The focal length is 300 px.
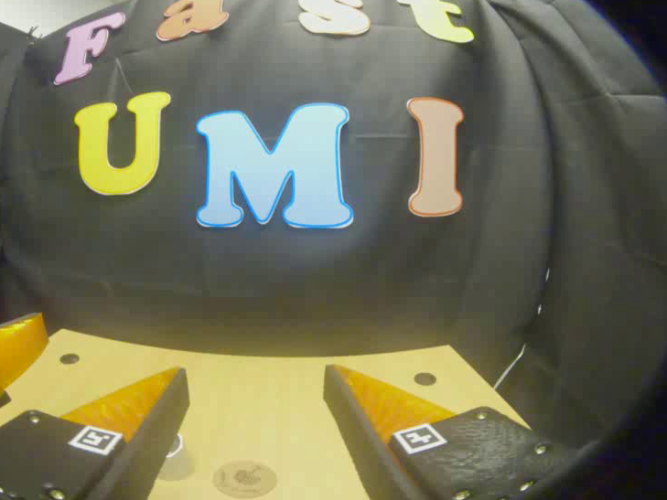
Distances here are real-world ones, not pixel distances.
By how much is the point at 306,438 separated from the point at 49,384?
24.32 inches

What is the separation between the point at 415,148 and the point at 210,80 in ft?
1.538

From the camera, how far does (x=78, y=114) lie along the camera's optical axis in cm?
43.9

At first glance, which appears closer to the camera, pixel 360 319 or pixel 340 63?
pixel 340 63

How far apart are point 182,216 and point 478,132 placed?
0.723 metres

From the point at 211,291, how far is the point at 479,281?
66.9 centimetres

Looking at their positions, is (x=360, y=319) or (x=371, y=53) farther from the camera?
(x=360, y=319)

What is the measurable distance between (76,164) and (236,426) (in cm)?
76.8

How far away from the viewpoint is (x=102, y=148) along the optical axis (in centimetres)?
48.7

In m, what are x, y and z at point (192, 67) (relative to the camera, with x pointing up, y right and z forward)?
(0.450, -0.274, 0.458)

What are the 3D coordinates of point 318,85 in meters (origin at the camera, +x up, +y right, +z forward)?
(0.384, -0.010, 0.520)

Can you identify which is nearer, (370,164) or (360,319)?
(370,164)

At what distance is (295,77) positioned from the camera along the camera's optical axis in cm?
50.7

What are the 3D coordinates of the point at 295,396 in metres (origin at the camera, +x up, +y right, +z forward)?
(-0.342, -0.061, 0.533)

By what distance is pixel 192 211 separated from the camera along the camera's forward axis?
57.0 centimetres

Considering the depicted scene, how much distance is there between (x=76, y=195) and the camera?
0.503 meters

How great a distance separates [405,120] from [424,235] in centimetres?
28.6

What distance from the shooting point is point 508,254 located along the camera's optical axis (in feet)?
2.213

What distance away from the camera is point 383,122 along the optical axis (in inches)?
22.01

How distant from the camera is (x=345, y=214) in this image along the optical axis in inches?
23.96

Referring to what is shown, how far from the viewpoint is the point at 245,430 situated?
1.351ft
